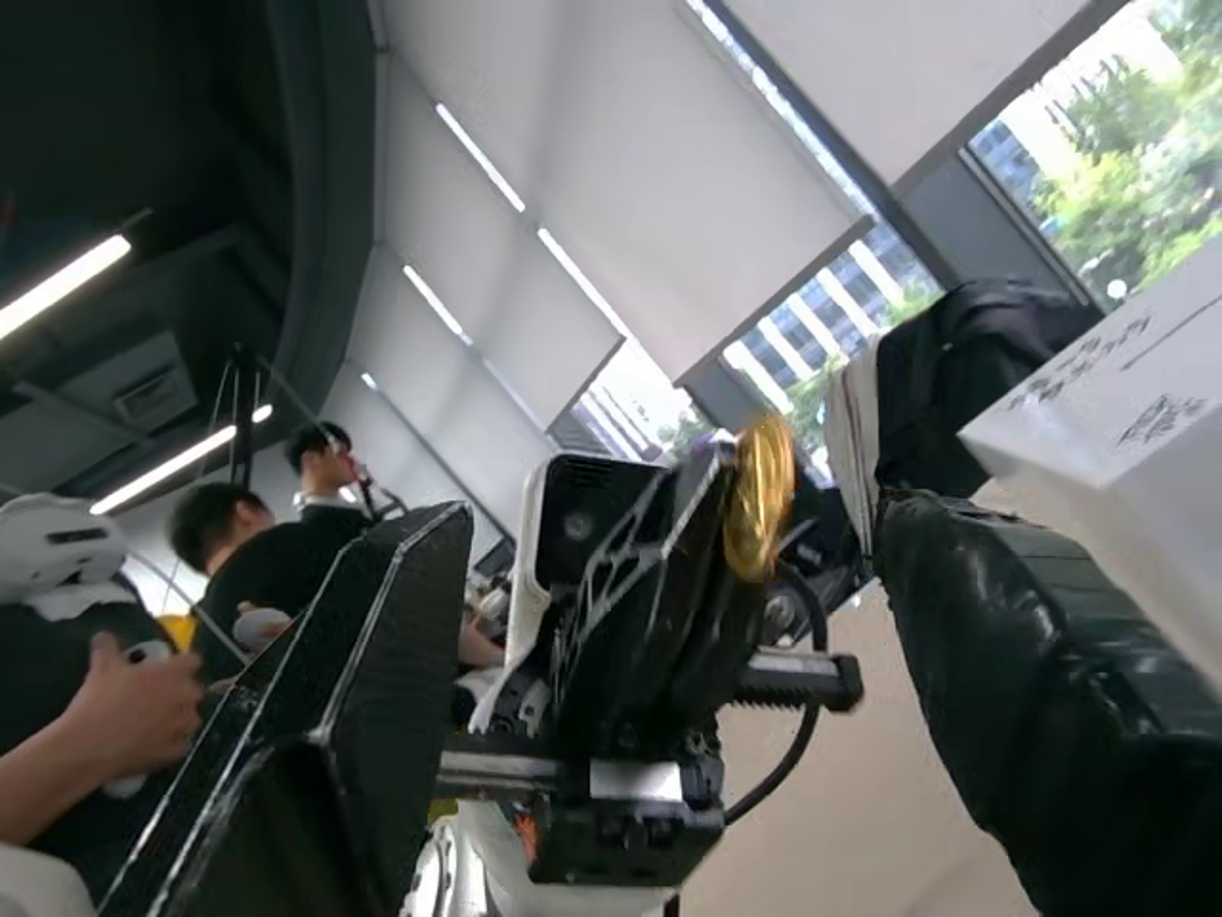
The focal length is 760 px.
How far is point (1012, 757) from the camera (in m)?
0.068
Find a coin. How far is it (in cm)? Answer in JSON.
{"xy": [766, 495], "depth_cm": 9.1}
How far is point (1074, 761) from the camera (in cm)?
6.1
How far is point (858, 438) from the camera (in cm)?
95.7
